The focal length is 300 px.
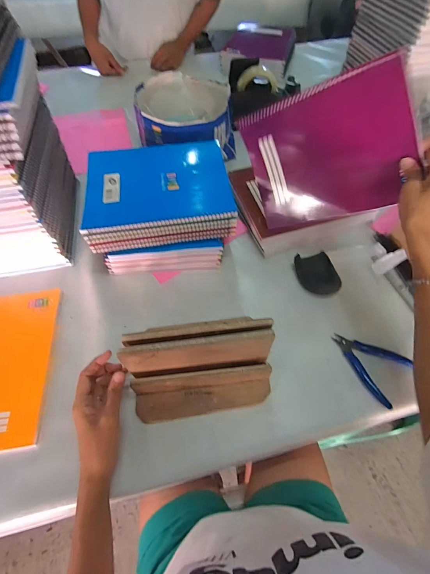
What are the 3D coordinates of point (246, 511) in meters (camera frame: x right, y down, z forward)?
(0.046, 0.333, 0.446)

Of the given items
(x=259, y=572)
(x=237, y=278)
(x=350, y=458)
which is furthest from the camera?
(x=350, y=458)

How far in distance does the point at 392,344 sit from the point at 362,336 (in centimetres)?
4.4

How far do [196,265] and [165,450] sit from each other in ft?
0.984

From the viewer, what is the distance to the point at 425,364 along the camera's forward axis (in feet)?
1.202

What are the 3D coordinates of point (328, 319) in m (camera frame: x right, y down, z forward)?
(0.194, 0.056, 0.504)

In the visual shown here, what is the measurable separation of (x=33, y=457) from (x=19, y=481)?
2.8 cm

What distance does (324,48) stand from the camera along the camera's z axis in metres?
1.077

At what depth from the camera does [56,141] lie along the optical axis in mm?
569

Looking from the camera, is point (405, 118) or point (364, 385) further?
point (364, 385)

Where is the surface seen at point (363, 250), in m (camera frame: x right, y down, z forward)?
(0.287, -0.071, 0.568)

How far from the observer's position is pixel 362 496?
99.9 centimetres

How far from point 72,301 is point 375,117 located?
1.780 ft

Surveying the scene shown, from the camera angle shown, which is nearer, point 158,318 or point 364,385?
point 364,385

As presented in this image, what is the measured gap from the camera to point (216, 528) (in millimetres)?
426

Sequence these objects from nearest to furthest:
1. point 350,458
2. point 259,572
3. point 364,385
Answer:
point 259,572, point 364,385, point 350,458

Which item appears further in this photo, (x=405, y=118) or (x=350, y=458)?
(x=350, y=458)

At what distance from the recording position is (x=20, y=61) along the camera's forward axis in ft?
1.324

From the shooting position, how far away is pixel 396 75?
332 millimetres

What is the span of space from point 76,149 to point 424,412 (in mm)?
838

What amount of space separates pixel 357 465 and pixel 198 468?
907mm

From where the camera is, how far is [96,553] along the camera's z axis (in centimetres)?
34.0

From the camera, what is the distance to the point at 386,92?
1.150 ft
